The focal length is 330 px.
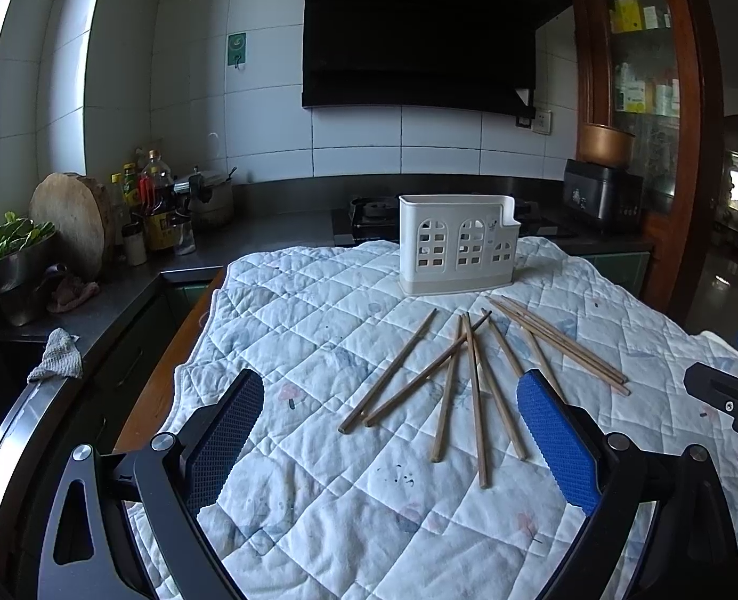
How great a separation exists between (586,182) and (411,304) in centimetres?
90.7

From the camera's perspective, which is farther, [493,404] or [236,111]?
[236,111]

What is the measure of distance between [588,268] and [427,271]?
14.44 inches

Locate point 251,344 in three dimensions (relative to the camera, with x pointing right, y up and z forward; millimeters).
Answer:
(-149, -57, 395)

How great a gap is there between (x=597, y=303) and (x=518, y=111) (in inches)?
37.95

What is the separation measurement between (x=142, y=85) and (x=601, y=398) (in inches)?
59.12

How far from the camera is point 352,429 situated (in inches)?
10.75

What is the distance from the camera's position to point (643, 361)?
30.7 centimetres

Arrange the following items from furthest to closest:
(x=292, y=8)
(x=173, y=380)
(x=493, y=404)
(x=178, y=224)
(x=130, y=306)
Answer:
(x=292, y=8) > (x=178, y=224) > (x=130, y=306) > (x=173, y=380) > (x=493, y=404)

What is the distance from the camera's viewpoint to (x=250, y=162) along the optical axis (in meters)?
1.075

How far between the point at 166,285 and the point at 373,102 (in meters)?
0.863

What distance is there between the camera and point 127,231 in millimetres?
683

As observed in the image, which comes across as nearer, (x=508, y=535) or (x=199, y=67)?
(x=508, y=535)

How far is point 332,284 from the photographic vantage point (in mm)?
537

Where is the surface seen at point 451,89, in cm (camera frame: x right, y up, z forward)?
(28.8, 75.2, 97.8)

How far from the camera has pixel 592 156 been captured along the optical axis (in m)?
0.874

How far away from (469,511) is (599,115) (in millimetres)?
1554

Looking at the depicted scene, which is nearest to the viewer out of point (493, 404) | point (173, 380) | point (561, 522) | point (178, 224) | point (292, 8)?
point (561, 522)

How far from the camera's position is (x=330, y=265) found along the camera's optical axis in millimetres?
611

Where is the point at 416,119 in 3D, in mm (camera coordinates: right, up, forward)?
(169, 669, 1079)

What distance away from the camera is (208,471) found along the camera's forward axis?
70 millimetres

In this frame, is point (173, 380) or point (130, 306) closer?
point (173, 380)

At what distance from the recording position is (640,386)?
0.895 ft
